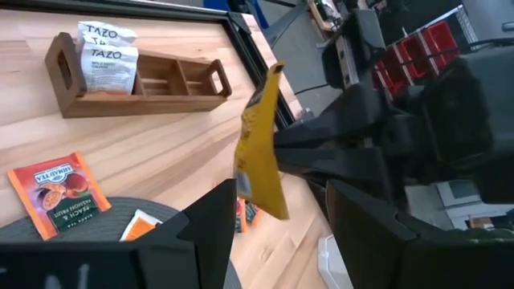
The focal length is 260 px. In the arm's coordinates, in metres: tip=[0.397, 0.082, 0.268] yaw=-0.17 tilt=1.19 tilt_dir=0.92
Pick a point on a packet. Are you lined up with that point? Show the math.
Packet: pixel (261, 152)
Going straight down, the gripper lands at: (268, 197)
Gap right in the picture ≈ -0.011 m
Gap up in the picture ≈ 0.016 m
Picture right, in the arm's axes = (cos(yaw), sin(yaw)) = (cos(-0.17), sin(-0.17)) = (0.986, -0.169)
Picture up, in the arm's axes = (-sin(yaw), cos(yaw)) = (0.169, 0.986)
Move = gap right × picture right + gap up × picture up = -0.011 × (0.986, -0.169) + 0.016 × (0.169, 0.986) = (-0.008, 0.018) m
Target = tip + move = (0.397, 0.082) + (-0.008, 0.018) = (0.389, 0.100) m
Distance to move = √((-0.008)² + 0.018²) = 0.01970 m
Lined up (within 0.02 m)? 0.01970 < 0.02, so yes
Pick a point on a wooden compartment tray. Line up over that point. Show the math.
Wooden compartment tray: pixel (181, 80)
Going straight down, the gripper lands at: (268, 197)
Gap right in the picture ≈ 0.041 m, ignoring height (the point only appears left of the landing spot because of the viewpoint)
Gap up in the picture ≈ 0.276 m
Picture right, in the arm's axes = (cos(yaw), sin(yaw)) = (cos(-0.17), sin(-0.17)) = (0.986, -0.169)
Picture up, in the arm's axes = (-sin(yaw), cos(yaw)) = (0.169, 0.986)
Move = gap right × picture right + gap up × picture up = 0.041 × (0.986, -0.169) + 0.276 × (0.169, 0.986) = (0.087, 0.265) m
Target = tip + move = (0.397, 0.082) + (0.087, 0.265) = (0.484, 0.347) m
Distance to move = √(0.087² + 0.265²) = 0.279 m
Lined up before moving (within 0.02 m)? 0.279 ≥ 0.02, so no
